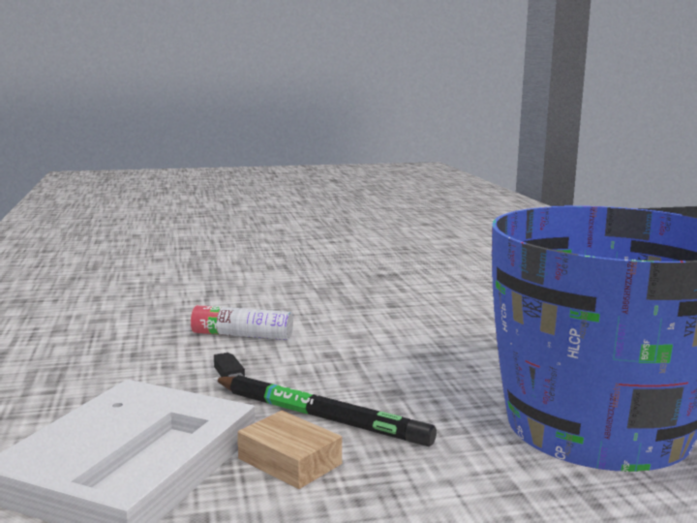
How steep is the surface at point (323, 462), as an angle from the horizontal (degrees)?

about 90 degrees

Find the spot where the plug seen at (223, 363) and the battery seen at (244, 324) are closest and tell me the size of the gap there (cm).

about 3.5 centimeters

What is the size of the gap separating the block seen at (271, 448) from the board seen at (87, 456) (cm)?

about 0.5 centimeters

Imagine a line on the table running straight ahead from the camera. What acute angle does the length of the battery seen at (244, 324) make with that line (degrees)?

about 79 degrees

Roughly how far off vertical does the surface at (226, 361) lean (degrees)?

about 89 degrees

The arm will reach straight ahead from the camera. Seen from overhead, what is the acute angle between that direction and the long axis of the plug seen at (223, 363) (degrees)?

about 25 degrees

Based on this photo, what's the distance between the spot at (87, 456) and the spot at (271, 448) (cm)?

about 7.7 centimeters

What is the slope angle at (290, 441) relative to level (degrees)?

about 0 degrees

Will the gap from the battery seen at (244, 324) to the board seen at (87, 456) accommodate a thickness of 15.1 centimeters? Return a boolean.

false

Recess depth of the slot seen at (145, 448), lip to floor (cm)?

about 0.9 centimeters

